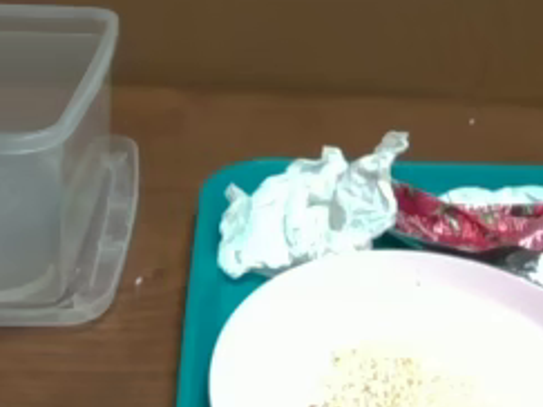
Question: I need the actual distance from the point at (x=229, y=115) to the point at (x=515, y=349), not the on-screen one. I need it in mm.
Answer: The Euclidean distance from the point at (x=229, y=115) to the point at (x=515, y=349) measures 306 millimetres.

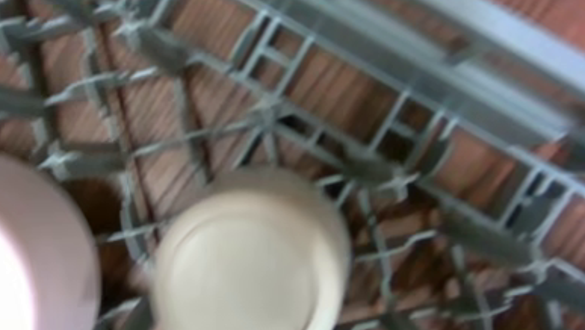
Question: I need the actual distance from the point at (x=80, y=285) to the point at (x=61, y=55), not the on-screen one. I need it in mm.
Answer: The Euclidean distance from the point at (x=80, y=285) to the point at (x=61, y=55) measures 123 millimetres.

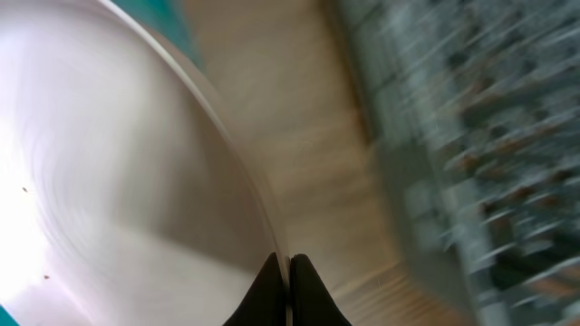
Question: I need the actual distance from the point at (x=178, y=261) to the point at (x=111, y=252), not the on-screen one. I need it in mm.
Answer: The Euclidean distance from the point at (x=178, y=261) to the point at (x=111, y=252) measures 31 millimetres.

